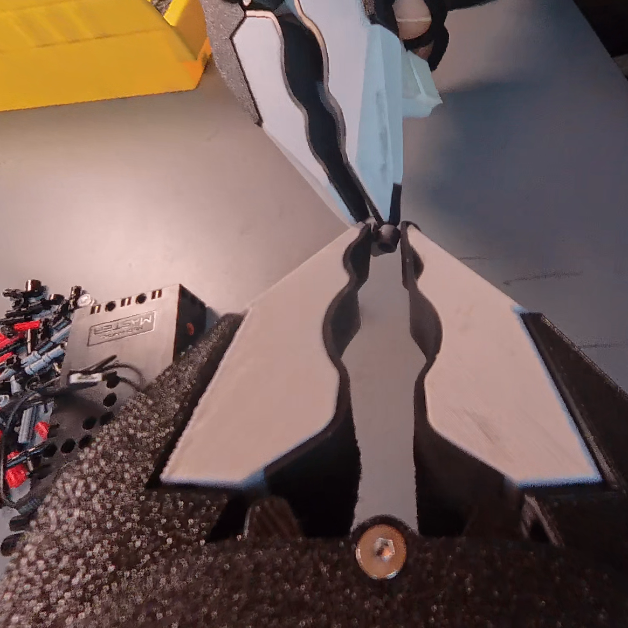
The depth of the spot at pixel (416, 29) is 0.145 m.
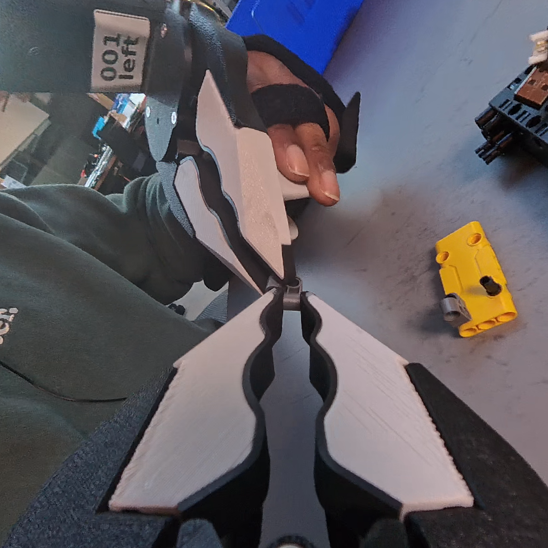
The depth of the spot at pixel (491, 407) is 0.131 m.
